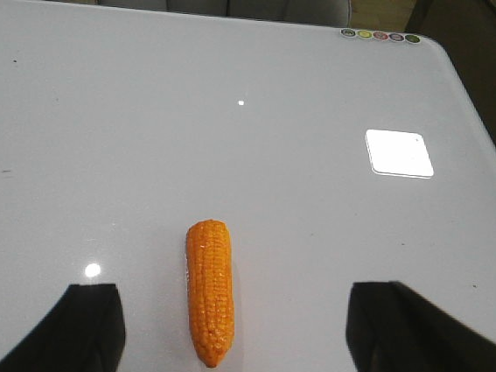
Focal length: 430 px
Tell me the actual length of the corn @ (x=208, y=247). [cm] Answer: 13.1 cm
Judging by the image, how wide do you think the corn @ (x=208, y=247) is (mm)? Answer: 37 mm
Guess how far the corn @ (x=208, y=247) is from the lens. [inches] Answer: 15.6 in
